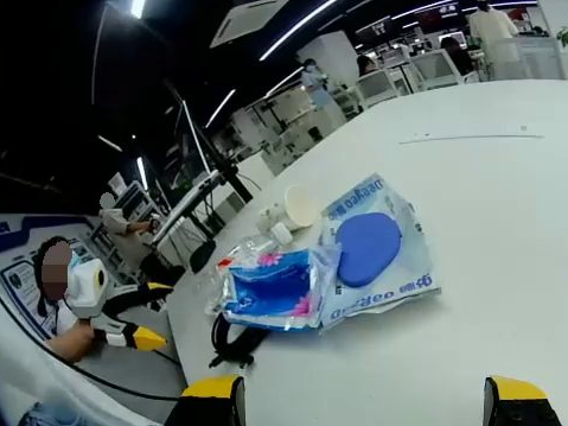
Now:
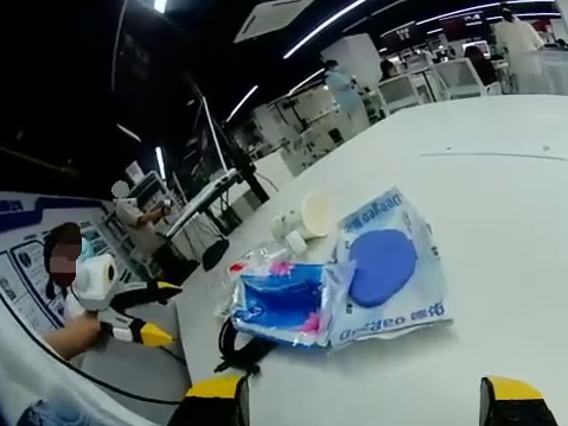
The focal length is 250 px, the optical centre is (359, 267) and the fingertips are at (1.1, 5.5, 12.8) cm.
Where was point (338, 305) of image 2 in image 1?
[327, 287]
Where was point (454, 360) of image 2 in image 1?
[446, 329]
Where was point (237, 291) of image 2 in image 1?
[227, 284]
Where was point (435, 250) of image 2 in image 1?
[419, 227]
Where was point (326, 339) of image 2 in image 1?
[317, 321]
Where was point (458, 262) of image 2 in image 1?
[442, 240]
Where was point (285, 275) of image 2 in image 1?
[272, 265]
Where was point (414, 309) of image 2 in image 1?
[402, 283]
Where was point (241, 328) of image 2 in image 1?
[232, 319]
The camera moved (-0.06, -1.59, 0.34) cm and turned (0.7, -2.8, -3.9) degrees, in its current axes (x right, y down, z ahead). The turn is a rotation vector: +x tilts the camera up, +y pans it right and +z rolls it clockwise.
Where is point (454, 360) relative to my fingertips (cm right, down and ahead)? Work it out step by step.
In image 1: (446, 329)
Lens distortion: too large to triangulate
Depth by eye ≈ 16.5 cm
Right of the camera ≈ 7.0 cm
Down from the camera ≈ 6.8 cm
Offset = (right, down, depth) − fingertips = (7.0, 6.8, 16.5) − (1.1, 5.5, 12.8) = (5.9, 1.3, 3.7) cm
Would closing now pinch that exact spot? no
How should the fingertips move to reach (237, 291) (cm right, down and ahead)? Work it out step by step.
In image 1: (227, 284)
Lens distortion: too large to triangulate
Depth by eye ≈ 27.7 cm
Right of the camera ≈ -14.8 cm
Down from the camera ≈ 2.9 cm
Offset = (right, down, depth) − fingertips = (-14.8, 2.9, 27.7) − (1.1, 5.5, 12.8) = (-15.9, -2.6, 14.9) cm
Would closing now pinch that exact spot? no
